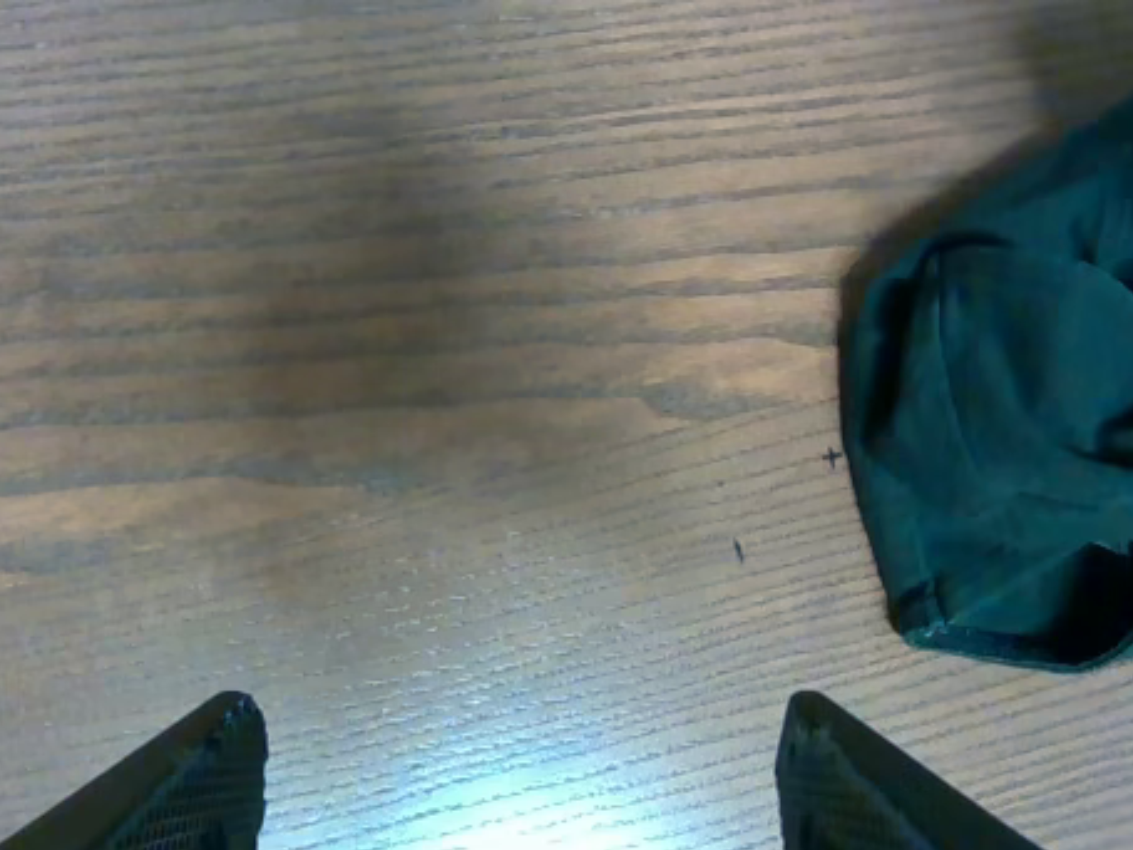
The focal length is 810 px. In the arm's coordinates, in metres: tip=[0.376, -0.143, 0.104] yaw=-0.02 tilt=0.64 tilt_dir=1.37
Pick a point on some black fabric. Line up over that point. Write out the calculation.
Black fabric: pixel (1074, 433)
Spot straight below the gripper: (444, 656)
Gap right in the picture: about 0.154 m
Gap up in the picture: about 0.057 m
Picture right, in the arm's axes = (cos(yaw), sin(yaw)) = (cos(-0.02), sin(-0.02)) = (1.000, -0.020)
Picture up, in the arm's axes = (-sin(yaw), cos(yaw)) = (0.020, 1.000)
Move = gap right * picture right + gap up * picture up = 0.154 * (1.000, -0.020) + 0.057 * (0.020, 1.000) = (0.155, 0.054) m
Target = tip + move = (0.376, -0.143) + (0.155, 0.054) = (0.531, -0.089) m
Length of the move = sqrt(0.155^2 + 0.054^2) = 0.164 m
Lined up before moving (within 0.02 m)? 0.164 >= 0.02, so no
